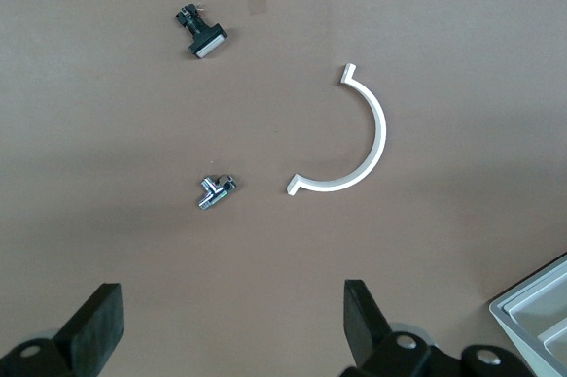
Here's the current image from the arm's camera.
Is the white C-shaped strip to the gripper's left or to its right?
Options: right | left
=> right
tcp to the white C-shaped strip along the approach axis, how far
Options: 14.2 in | 7.3 in
=> 14.2 in
